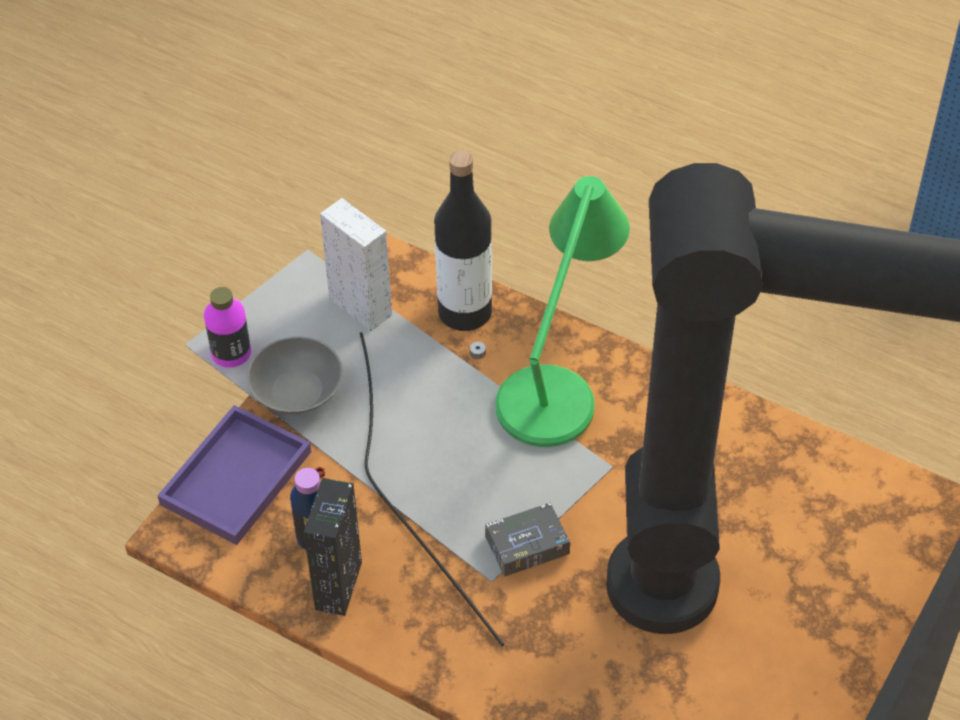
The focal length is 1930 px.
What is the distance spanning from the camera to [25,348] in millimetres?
3636

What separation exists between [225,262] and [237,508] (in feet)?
4.397

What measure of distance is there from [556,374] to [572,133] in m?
1.459

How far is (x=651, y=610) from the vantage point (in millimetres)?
2355

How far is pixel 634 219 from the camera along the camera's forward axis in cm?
382.4

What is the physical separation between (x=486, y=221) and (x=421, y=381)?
242 millimetres

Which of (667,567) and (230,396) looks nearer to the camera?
(667,567)

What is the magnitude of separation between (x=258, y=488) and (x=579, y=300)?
130.6 cm

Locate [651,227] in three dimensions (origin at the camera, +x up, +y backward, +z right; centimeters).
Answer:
(13.2, -191.9, 17.0)

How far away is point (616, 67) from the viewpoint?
4097 mm

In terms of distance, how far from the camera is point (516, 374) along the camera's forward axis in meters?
2.603

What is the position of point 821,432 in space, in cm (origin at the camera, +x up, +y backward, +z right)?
(-9.6, -256.3, 45.3)

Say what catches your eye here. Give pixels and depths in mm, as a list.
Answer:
- box (527, 539): 2424 mm

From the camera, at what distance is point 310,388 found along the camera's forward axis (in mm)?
2610

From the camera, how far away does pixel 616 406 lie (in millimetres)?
2594

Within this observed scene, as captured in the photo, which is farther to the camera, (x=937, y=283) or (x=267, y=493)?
(x=267, y=493)

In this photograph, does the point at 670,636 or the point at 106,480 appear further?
the point at 106,480

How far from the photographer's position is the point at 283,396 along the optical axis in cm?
260.2
